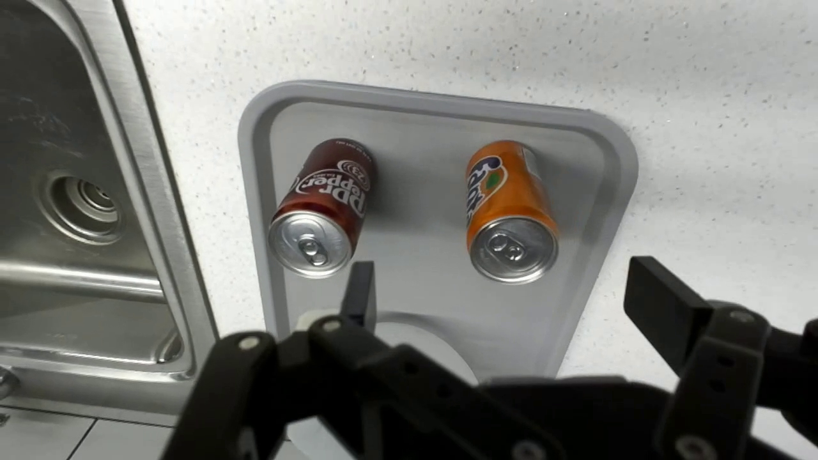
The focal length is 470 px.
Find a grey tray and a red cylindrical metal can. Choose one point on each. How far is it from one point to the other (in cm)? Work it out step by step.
Grey tray: at (507, 324), depth ≈ 46.8 cm
Red cylindrical metal can: at (316, 224), depth ≈ 28.3 cm
Gap across the image ≈ 18.2 cm
Depth gap = 46.8 - 28.3 = 18.5 cm
Total distance = √(gap across the image² + depth gap²) = √(18.2² + 18.5²) = 26.0 cm
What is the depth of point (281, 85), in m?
0.340
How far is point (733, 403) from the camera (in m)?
0.083
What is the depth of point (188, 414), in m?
0.088
